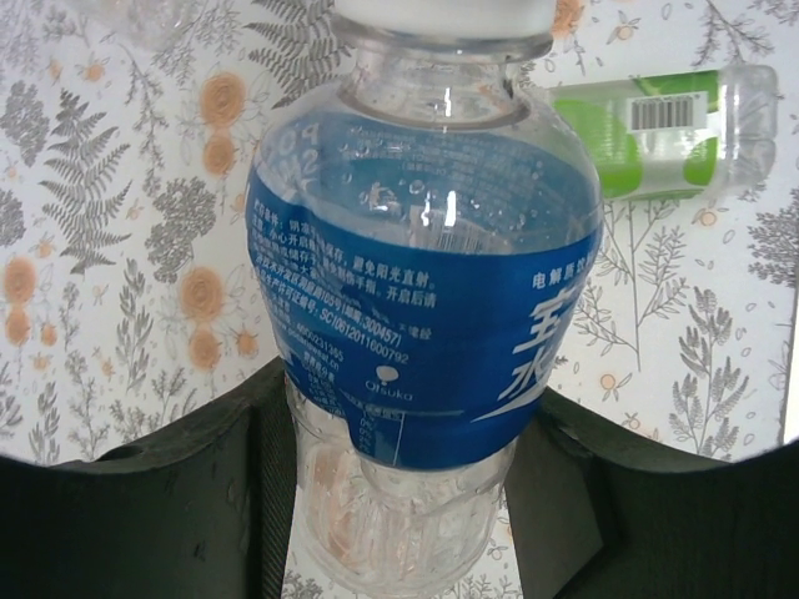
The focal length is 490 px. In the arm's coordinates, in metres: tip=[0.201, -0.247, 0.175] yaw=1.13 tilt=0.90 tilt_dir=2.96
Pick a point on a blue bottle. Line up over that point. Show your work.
Blue bottle: pixel (418, 337)
Where the gripper would land: (398, 362)
Error right in the picture ≈ 0.029 m
Error up in the picture ≈ 0.015 m
Picture right, in the arm's axes = (cos(yaw), sin(yaw)) = (cos(1.13), sin(1.13)) = (0.427, 0.904)
Picture up, in the arm's axes = (-sin(yaw), cos(yaw)) = (-0.904, 0.427)
Move = error right * picture right + error up * picture up = 0.029 * (0.427, 0.904) + 0.015 * (-0.904, 0.427) = (-0.001, 0.033) m
New position = tip + move = (0.201, -0.247) + (-0.001, 0.033) = (0.200, -0.214) m
Length of the move = sqrt((-0.001)^2 + 0.033^2) = 0.033 m
Lined up already (within 0.02 m)? 0.033 >= 0.02, so no
